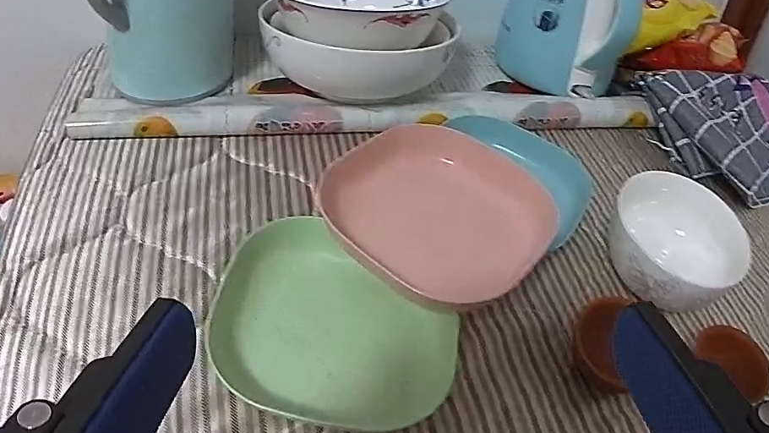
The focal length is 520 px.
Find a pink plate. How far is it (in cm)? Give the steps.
Position in the image: (439, 221)
Edge pixels: (353, 149), (524, 276)
Size in the image = sqrt((524 - 353)^2 + (276 - 149)^2) = 213 px
Actual size ≈ 14.2 cm
Distance from the camera = focal length * actual size / size in the image = 520 * 14.2 / 213 = 34.7 cm
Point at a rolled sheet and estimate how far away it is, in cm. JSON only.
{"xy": [354, 111], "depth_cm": 45.2}
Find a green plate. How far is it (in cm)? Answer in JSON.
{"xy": [328, 326], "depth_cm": 30.5}
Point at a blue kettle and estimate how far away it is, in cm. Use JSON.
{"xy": [569, 2], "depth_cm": 50.4}
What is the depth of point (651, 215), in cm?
39.7
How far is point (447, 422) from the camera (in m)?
0.272
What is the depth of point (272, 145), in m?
0.434
